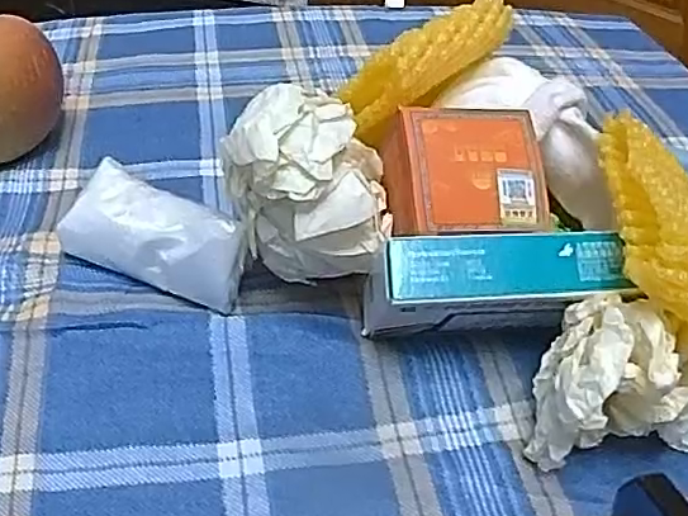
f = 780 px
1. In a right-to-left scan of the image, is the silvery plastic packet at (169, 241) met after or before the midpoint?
After.
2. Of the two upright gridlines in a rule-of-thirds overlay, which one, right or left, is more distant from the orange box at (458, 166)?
Left.
